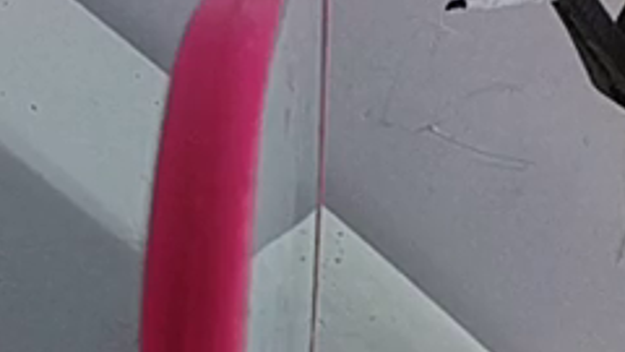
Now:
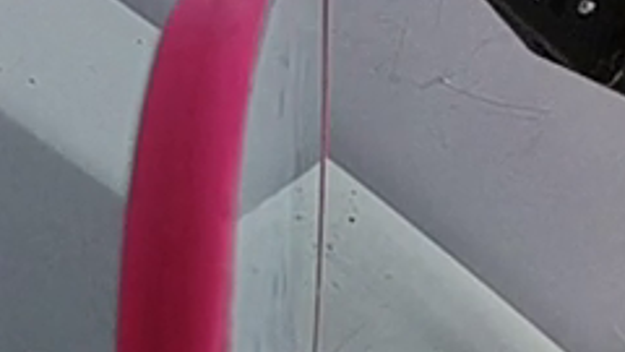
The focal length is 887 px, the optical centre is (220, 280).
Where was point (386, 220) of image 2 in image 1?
[370, 262]
